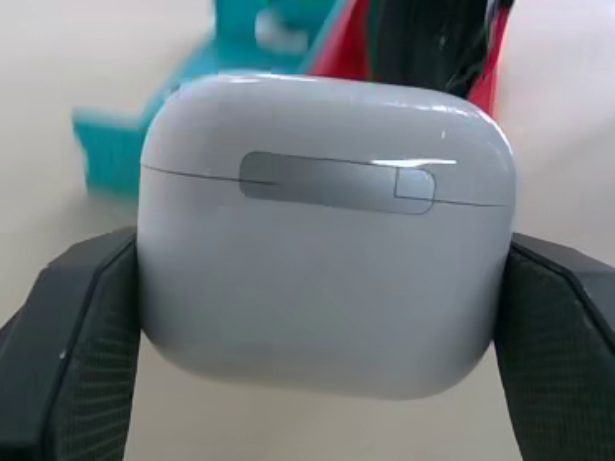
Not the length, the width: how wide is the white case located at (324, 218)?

Approx. 5.2 cm.

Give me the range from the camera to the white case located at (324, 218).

Approx. 8.8 cm.

